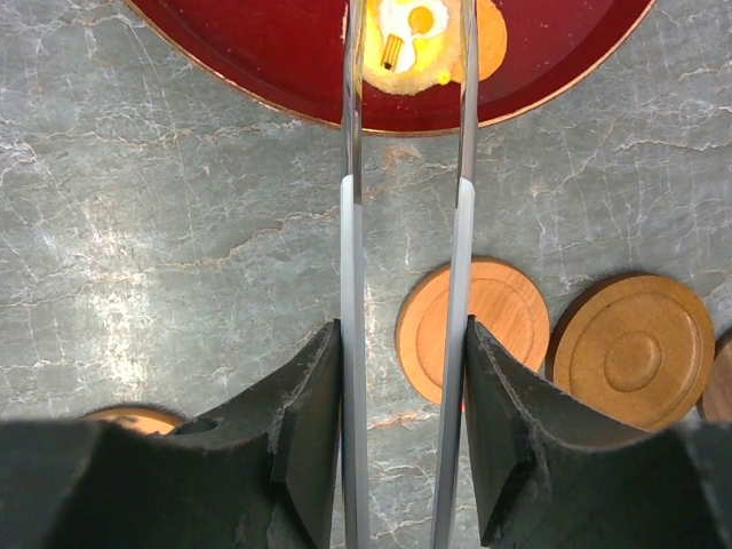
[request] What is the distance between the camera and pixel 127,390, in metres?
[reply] ~0.268 metres
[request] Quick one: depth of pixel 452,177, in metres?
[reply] ~0.261 metres
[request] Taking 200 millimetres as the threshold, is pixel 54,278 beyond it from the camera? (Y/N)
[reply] Y
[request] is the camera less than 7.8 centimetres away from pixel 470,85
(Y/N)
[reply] N
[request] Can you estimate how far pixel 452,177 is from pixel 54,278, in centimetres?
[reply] ~20.4 centimetres
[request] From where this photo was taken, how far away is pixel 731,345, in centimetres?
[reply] ~29.4 centimetres
